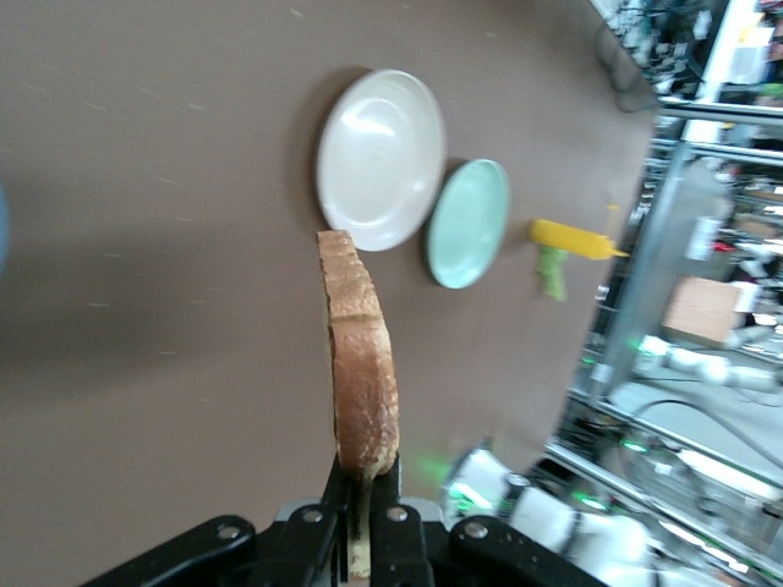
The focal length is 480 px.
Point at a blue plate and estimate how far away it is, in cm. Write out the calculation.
Location: (471, 208)
Endpoints: (450, 288), (486, 161)
Size in pixels = √((486 - 450)² + (288 - 161)²) = 132 px
Actual size ≈ 20.1 cm
Distance from the camera = focal length · actual size / size in pixels = 480 · 20.1 / 132 = 73.1 cm
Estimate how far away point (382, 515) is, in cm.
11.7
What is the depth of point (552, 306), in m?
1.252
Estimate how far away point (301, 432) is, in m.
0.623
